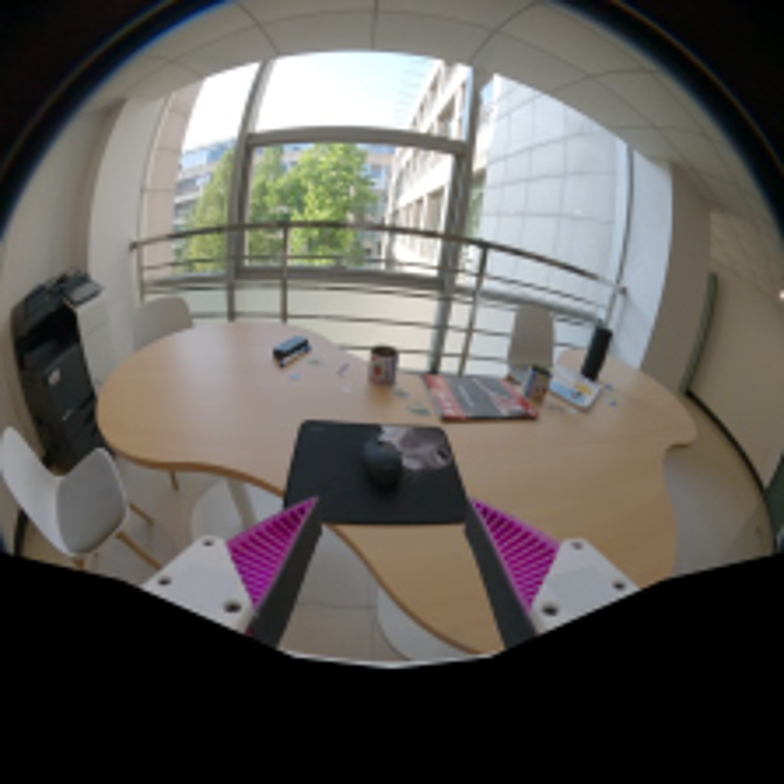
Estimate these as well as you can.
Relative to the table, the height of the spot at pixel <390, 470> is 3.7 centimetres.
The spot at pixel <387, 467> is 4.0 centimetres above the table.
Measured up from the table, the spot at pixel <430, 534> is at 0.0 centimetres.
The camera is 39.1 centimetres above the table.
